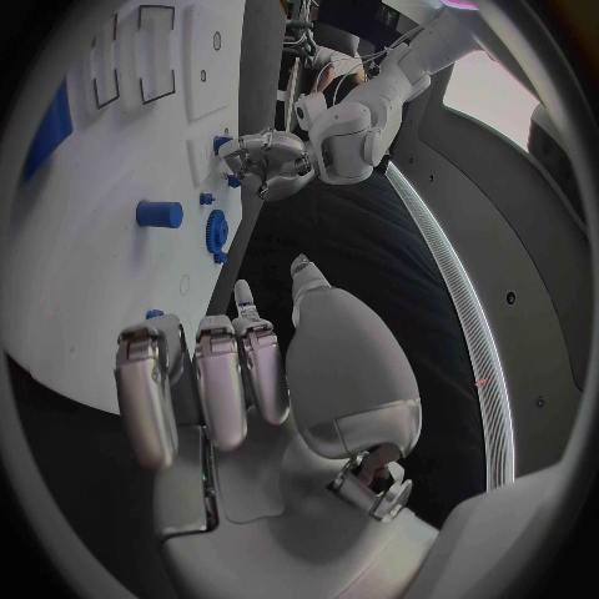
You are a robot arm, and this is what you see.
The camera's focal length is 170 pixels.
[request] As seen in the photo, which lies farther from the camera: the point at column 177, row 135 or the point at column 232, row 245?
A) the point at column 232, row 245 B) the point at column 177, row 135
[reply] A) the point at column 232, row 245
[request] Distance of the point at column 219, row 152 from the lens?
A) 4 in B) 7 in C) 12 in
[reply] B) 7 in
[request] What's the camera depth reading for the point at column 180, row 219?
A) 9 in B) 6 in C) 4 in
[reply] C) 4 in
[request] Between the point at column 429, row 343 and the point at column 190, row 219, what's closest to the camera?
A) the point at column 429, row 343 B) the point at column 190, row 219
[reply] B) the point at column 190, row 219
[request] From the camera, how far is the point at column 300, row 224?
A) 184 in B) 44 in C) 71 in D) 114 in
[reply] B) 44 in
[request] Tell me the distance between the point at column 219, row 152 and the point at column 180, row 219.
A) 25 in B) 12 in C) 5 in D) 2 in
[reply] C) 5 in
